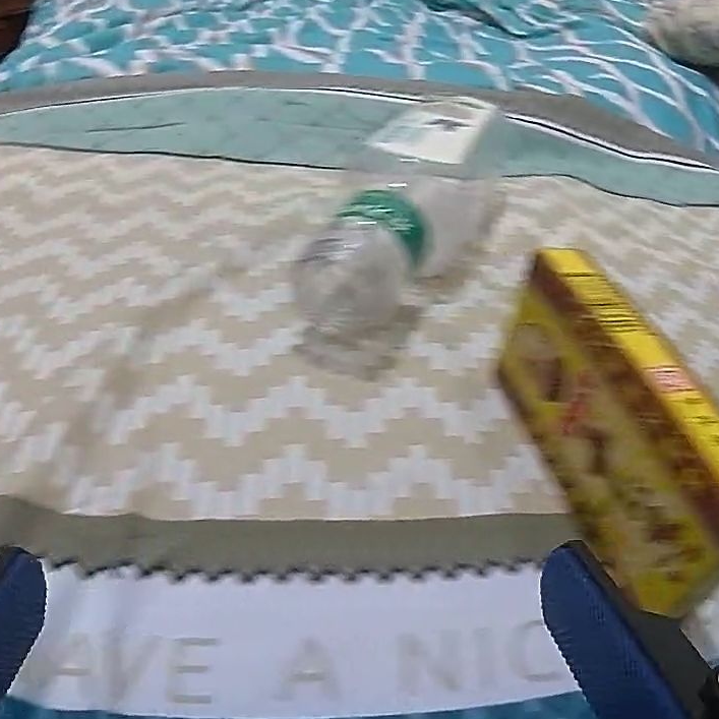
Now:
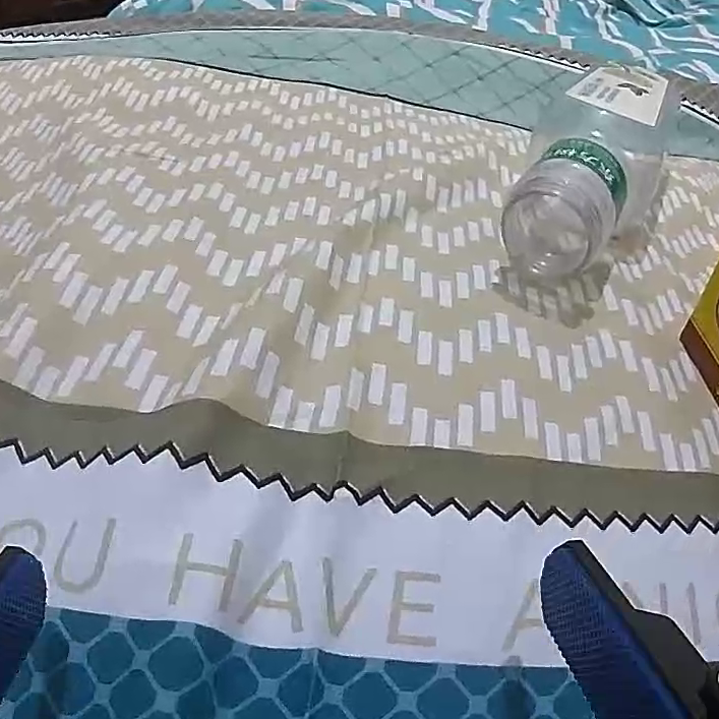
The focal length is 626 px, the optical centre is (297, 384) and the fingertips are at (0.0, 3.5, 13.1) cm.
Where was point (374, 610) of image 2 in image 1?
[156, 674]
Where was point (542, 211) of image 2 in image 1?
[330, 272]
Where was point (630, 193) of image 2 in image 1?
[439, 234]
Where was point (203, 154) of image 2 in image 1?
[33, 243]
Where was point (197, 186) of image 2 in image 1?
[24, 279]
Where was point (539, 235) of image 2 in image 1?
[331, 295]
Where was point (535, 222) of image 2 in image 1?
[325, 282]
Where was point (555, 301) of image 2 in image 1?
[357, 355]
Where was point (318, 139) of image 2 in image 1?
[143, 214]
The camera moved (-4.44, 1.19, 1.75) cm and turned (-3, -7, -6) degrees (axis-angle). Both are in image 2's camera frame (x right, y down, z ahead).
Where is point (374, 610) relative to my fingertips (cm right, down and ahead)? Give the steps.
In image 1: (156, 674)
Lens distortion: too large to triangulate
Depth ≈ 14.0 cm
Right of the camera ≈ 1.8 cm
Down from the camera ≈ 5.3 cm
From the fingertips = (right, down, depth) - fingertips = (1.8, 5.3, 14.0) - (0.0, 3.5, 13.1) = (1.8, 1.8, 0.9) cm
Is that point where the fingertips would close? no
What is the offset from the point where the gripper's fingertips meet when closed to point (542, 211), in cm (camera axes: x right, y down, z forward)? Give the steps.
In image 1: (330, 272)
Lens distortion: too large to triangulate
Depth ≈ 20.5 cm
Right of the camera ≈ 8.7 cm
Down from the camera ≈ -6.2 cm
From the fingertips = (right, down, depth) - fingertips = (8.7, -6.2, 20.5) - (0.0, 3.5, 13.1) = (8.7, -9.7, 7.4) cm
Is that point where the fingertips would close? no
